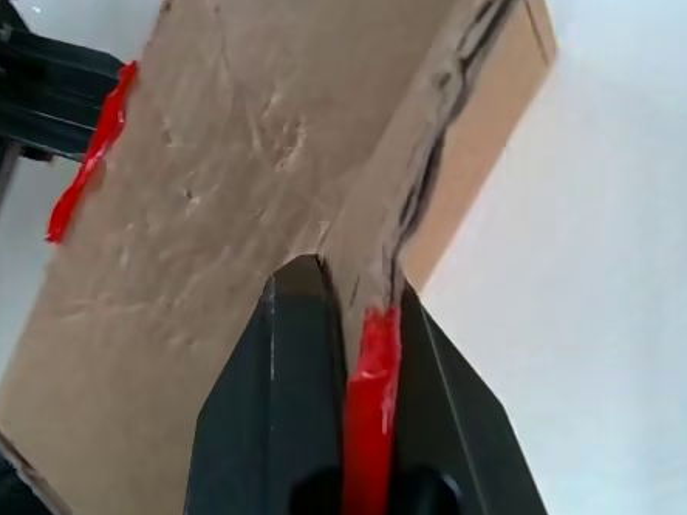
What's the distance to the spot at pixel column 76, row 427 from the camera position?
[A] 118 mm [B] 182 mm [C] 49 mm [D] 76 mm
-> A
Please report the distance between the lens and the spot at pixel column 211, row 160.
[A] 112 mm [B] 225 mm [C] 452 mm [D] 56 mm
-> A
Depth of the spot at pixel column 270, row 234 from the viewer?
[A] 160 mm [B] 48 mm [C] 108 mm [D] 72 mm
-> C
